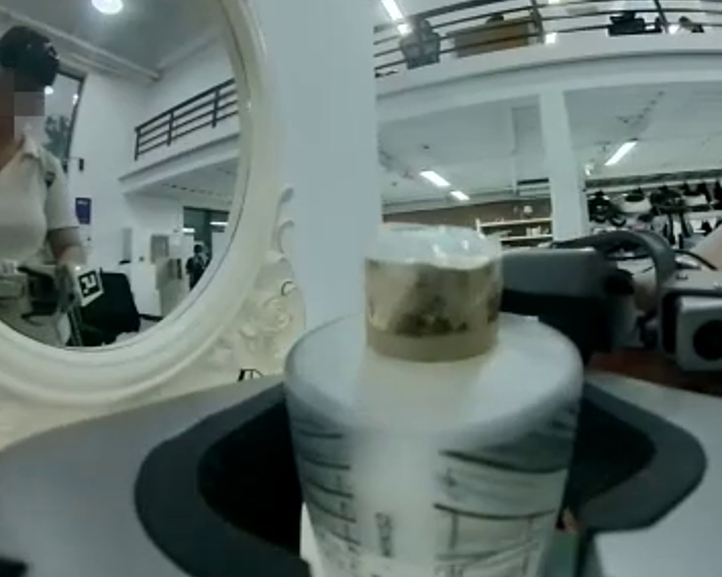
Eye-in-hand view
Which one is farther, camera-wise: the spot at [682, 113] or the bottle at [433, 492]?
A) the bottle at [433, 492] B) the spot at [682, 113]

B

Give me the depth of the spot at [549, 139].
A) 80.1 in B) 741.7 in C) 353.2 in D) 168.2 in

A

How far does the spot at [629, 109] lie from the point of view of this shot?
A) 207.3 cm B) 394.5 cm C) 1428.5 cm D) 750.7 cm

A

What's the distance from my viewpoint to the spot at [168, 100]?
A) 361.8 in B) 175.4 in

B

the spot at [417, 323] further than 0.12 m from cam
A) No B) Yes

A

